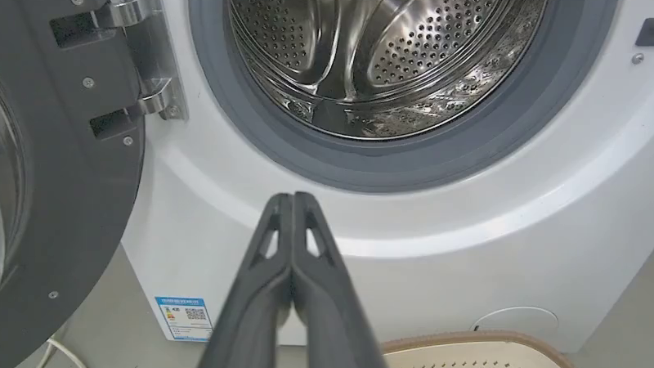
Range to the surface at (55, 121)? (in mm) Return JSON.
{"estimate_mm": 278}
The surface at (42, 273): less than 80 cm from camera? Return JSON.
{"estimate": true}
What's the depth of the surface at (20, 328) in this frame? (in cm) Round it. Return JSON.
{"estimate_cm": 33}
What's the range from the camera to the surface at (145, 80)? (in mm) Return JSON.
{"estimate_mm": 347}
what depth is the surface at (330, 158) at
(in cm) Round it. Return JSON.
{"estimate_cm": 44}
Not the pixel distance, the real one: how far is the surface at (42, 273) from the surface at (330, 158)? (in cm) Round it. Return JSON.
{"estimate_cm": 29}
